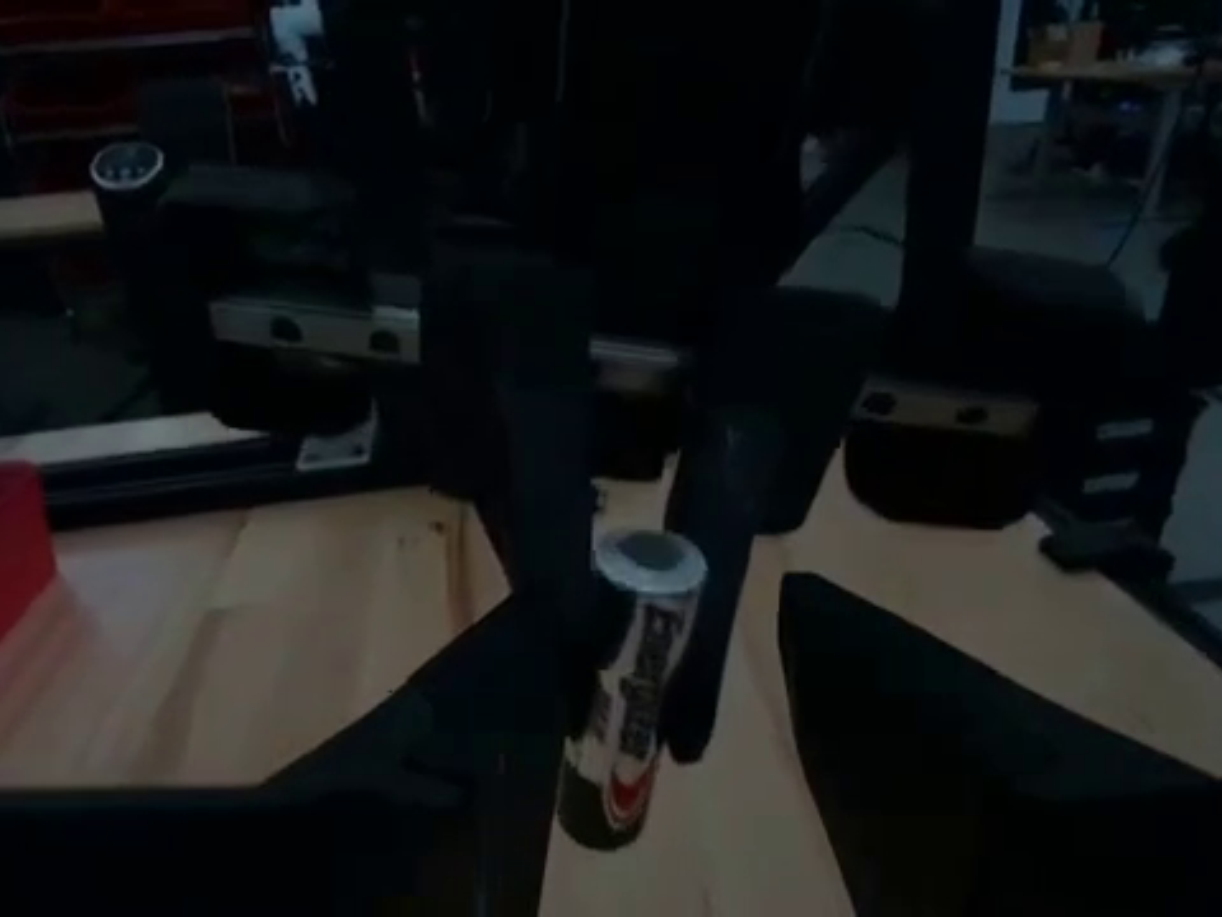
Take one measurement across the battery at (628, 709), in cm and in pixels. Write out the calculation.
Actual size ~ 4.7 cm
Endpoints: (608, 848), (655, 531)
Size in pixels = sqrt((655 - 608)**2 + (848 - 531)**2) = 320 px
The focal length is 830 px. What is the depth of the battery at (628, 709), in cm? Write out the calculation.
Distance = focal length * actual size / size in pixels = 830 * 4.7 / 320 = 12.2 cm
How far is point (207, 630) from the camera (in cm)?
43.7
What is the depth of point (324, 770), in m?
0.059
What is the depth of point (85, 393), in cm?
301.8
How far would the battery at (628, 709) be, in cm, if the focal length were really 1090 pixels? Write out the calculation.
Distance = focal length * actual size / size in pixels = 1090 * 4.7 / 320 = 16.0 cm
